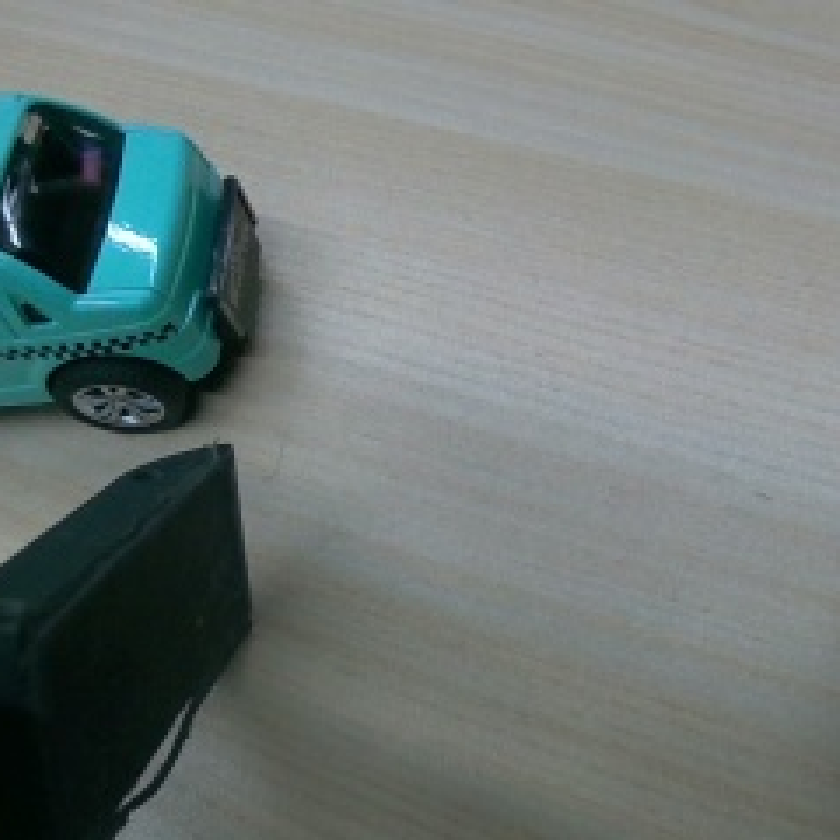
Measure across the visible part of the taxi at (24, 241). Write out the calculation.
Actual span ~ 3.9 cm
Edges: (24, 96), (24, 404)
Span in pixels = 404 - 96 = 308 px
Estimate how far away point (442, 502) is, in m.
0.105
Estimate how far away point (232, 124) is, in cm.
14.1
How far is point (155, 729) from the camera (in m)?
0.066
